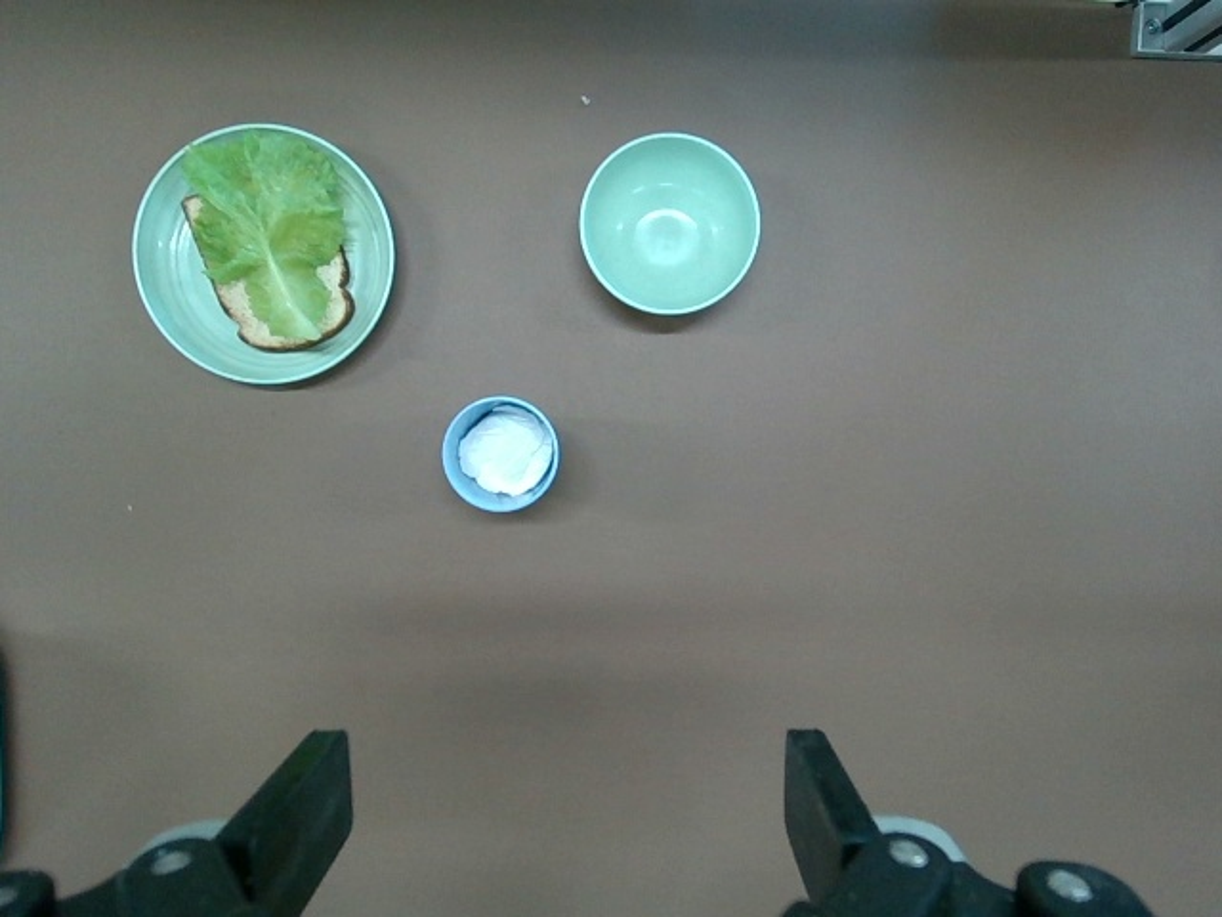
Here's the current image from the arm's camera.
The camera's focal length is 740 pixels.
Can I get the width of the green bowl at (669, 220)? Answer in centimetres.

13.6

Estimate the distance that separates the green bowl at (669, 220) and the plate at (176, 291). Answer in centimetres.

39.4

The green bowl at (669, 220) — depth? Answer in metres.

0.594

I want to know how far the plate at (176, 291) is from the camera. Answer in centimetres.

57.8

